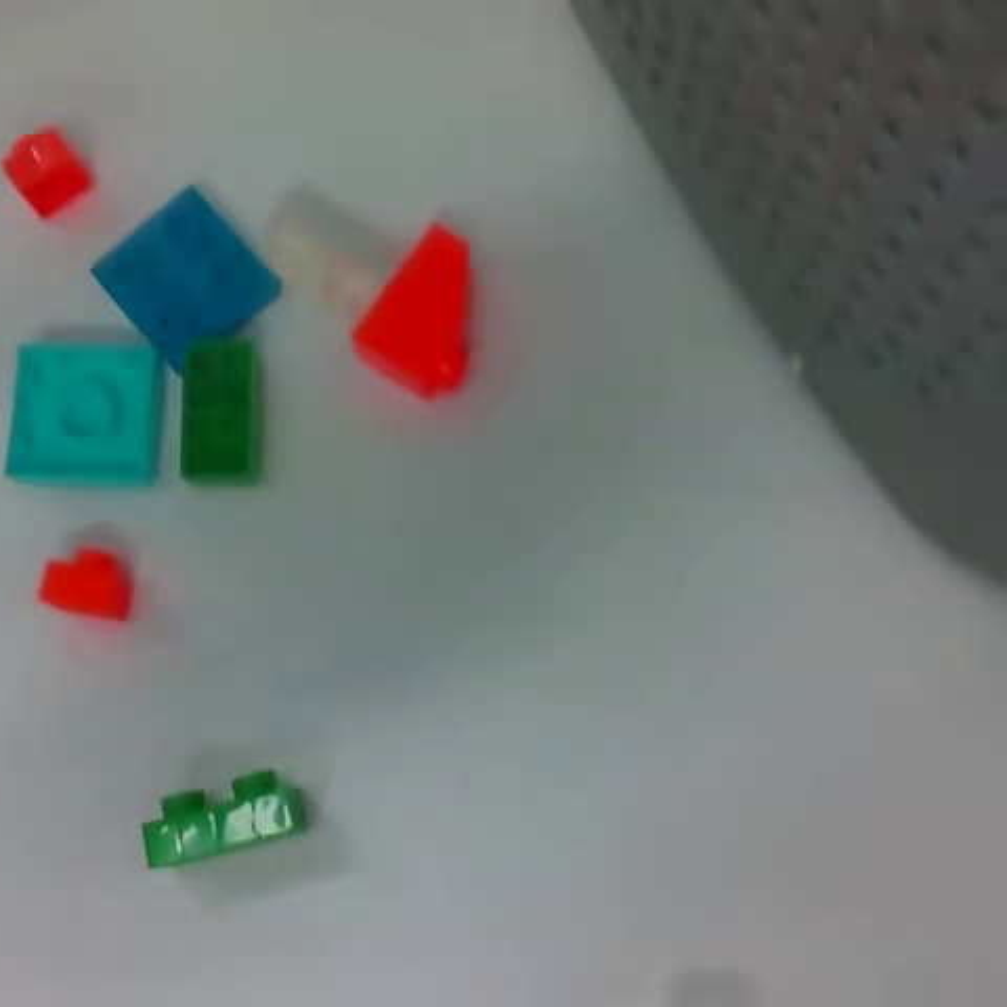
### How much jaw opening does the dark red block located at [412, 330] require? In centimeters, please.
roughly 2.9 centimeters

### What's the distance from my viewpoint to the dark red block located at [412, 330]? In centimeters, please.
The depth is 27.6 centimeters.

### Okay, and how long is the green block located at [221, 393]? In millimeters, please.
33 millimeters end to end.

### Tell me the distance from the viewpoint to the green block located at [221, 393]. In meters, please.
That's 0.282 meters.

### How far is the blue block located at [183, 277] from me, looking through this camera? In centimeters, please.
Close to 29.3 centimeters.

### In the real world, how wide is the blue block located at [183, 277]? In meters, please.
Around 0.031 meters across.

